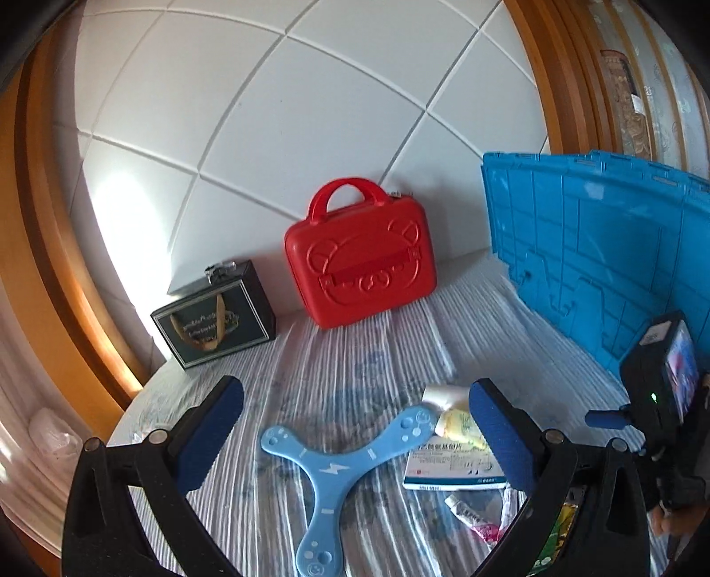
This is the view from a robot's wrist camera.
Range to point (379, 304) (mm)?
Answer: 582 mm
Check whether the distance from the camera to point (561, 203) is below 600 mm.
Answer: yep
Depth estimate for point (417, 173), please. In mm, please.
Answer: 651 mm
Estimate the camera's range to point (366, 333). In mm, please.
Answer: 574 mm
Which is at a greater distance from the camera, point (406, 354) or point (275, 301)?
Answer: point (275, 301)
Is point (513, 420) in excess of 200 mm from the lens?
Answer: nope
Find the real distance, not the image one, between point (275, 301) and point (406, 354). In mm, please.
Answer: 401 mm
